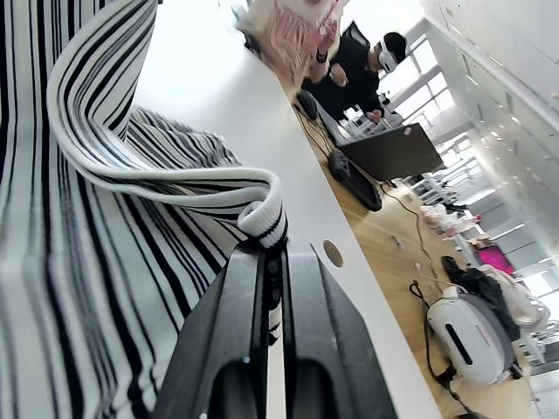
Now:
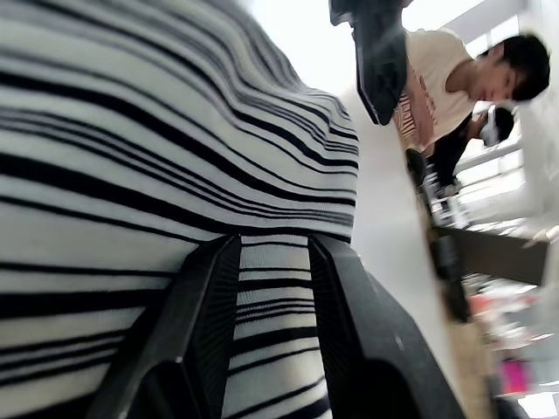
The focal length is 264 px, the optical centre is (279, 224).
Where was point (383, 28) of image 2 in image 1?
out of view
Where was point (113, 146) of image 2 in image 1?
out of view
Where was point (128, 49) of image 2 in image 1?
out of view
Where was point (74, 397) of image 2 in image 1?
on the gripper
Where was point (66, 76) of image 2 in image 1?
out of view
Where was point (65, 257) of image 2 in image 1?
out of view
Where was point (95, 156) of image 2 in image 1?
out of view
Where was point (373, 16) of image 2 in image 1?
out of view
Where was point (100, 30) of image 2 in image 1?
out of view
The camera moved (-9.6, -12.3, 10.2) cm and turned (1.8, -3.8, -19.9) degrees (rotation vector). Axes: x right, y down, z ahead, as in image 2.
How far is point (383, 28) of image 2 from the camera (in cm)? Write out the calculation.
Match in image 1: out of view, so can't triangulate
Depth by eye ≈ 16.4 cm
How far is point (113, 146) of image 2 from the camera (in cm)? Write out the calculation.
Match in image 1: out of view, so can't triangulate
Depth by eye ≈ 7.7 cm
